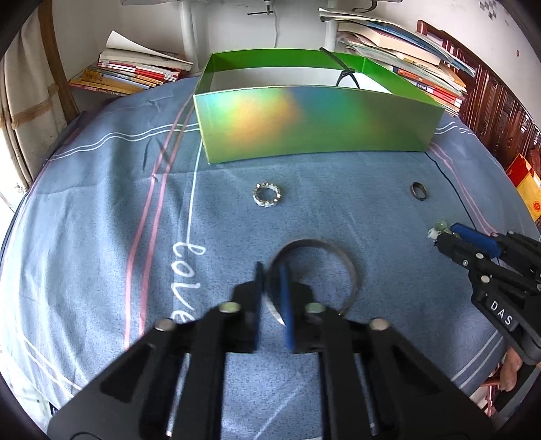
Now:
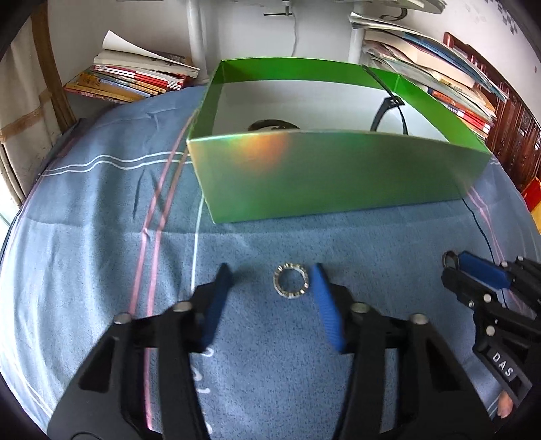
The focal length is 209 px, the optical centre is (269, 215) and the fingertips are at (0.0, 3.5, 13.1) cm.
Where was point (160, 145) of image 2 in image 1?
[163, 121]
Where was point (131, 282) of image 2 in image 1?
[141, 211]
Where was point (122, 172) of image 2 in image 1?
[131, 143]
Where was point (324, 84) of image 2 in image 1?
[300, 69]
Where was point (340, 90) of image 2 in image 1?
[315, 73]
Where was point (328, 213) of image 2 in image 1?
[298, 154]
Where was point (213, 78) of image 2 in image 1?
[205, 68]
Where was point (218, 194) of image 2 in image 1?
[213, 137]
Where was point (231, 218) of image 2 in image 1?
[222, 159]
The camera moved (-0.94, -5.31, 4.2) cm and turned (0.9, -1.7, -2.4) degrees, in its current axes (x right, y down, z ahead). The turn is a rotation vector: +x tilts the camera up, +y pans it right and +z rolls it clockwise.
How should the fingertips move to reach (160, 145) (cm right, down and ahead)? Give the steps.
Same point in image 1: (163, 121)
Lens distortion: too large to triangulate
Depth by eye ≈ 21.2 cm
Right of the camera ≈ -13.0 cm
Down from the camera ≈ -8.3 cm
Offset = (right, down, depth) − fingertips = (-13.0, -8.3, 21.2) − (0.0, 3.5, 13.1) = (-13.0, -11.8, 8.1) cm
Between the fingers? no
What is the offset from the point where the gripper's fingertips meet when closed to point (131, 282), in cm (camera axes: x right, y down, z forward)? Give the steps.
Same point in image 1: (141, 211)
Lens distortion: too large to triangulate
Depth by eye ≈ 11.8 cm
Right of the camera ≈ -9.8 cm
Down from the camera ≈ 4.8 cm
Offset = (right, down, depth) − fingertips = (-9.8, 4.8, 11.8) − (0.0, 3.5, 13.1) = (-9.8, 1.3, -1.3) cm
Between the fingers? no
